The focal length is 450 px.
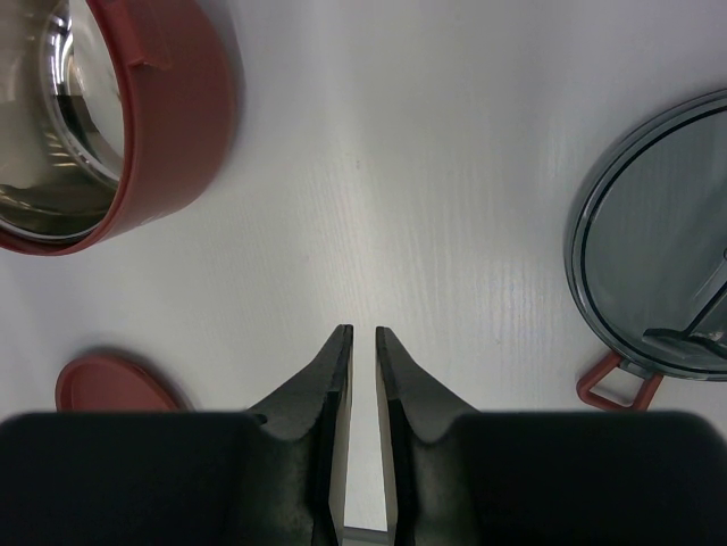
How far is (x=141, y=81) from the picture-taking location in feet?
0.566

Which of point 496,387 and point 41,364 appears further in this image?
point 41,364

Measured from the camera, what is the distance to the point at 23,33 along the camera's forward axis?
0.825ft

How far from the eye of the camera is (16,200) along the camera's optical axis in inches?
9.06

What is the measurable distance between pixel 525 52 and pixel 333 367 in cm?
18.5

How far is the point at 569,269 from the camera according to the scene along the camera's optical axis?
234mm

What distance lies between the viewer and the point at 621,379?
0.829ft

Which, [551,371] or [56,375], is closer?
[551,371]

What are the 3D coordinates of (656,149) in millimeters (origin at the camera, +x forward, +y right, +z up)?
(202, 132, 59)

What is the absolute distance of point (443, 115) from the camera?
229mm

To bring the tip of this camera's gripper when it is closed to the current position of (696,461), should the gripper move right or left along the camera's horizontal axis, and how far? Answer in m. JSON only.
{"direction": "right", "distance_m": 0.025}

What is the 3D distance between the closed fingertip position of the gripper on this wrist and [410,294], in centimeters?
12.5

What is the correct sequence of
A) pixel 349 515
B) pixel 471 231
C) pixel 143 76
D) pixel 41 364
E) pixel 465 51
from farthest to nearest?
pixel 41 364 > pixel 349 515 > pixel 471 231 > pixel 465 51 > pixel 143 76

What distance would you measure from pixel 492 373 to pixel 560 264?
80 millimetres

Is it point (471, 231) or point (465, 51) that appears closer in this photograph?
point (465, 51)

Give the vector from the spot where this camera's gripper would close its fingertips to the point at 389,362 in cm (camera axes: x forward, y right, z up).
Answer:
(-4.0, 0.7, -0.1)

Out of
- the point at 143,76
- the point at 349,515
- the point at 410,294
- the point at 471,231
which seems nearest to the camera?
the point at 143,76

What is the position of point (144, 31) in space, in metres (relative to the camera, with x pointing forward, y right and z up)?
(0.168, -0.085, 0.094)

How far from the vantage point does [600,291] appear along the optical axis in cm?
22.8

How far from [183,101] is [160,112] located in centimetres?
1.7

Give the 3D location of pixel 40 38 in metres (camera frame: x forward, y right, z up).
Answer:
(0.261, -0.194, 0.142)

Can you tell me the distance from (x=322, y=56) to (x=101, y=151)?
16.2 cm

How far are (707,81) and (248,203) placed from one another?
0.796 feet

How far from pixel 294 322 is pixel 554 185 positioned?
0.180 meters

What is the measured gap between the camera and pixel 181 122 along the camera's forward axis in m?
0.202

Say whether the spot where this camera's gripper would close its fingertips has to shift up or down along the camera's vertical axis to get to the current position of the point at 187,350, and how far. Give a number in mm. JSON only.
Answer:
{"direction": "down", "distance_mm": 36}

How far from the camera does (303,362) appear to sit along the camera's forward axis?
310mm
